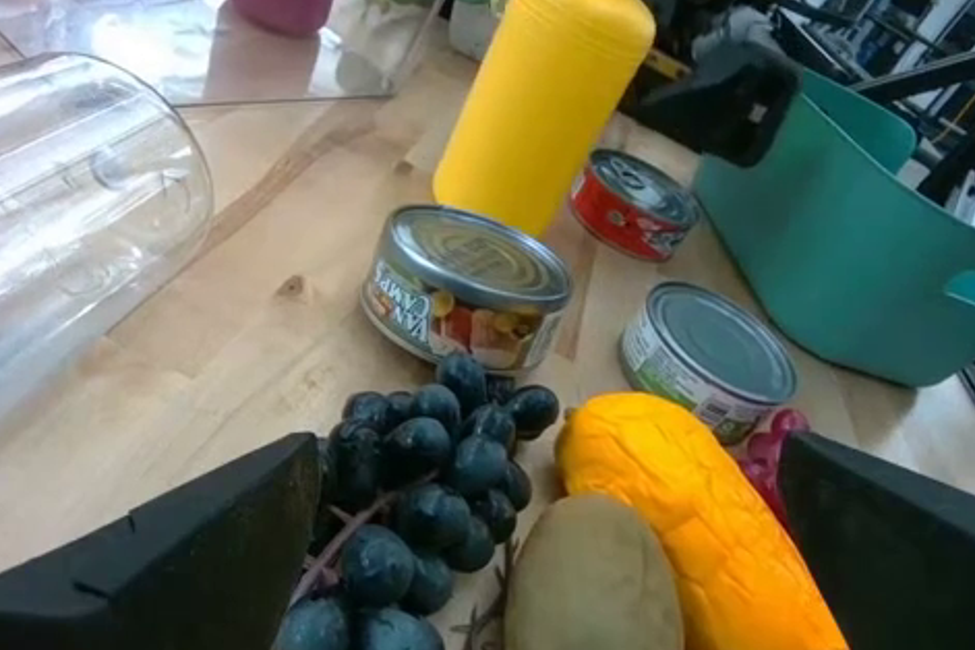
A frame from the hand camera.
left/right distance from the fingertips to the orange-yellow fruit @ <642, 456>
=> The off-center distance of the orange-yellow fruit @ <642, 456> from the gripper centerline is 1.5 in to the right.
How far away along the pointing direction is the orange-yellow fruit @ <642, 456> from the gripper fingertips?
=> Looking down the gripper's axis, the fingertips are behind the orange-yellow fruit @ <642, 456> by 4.0 in.
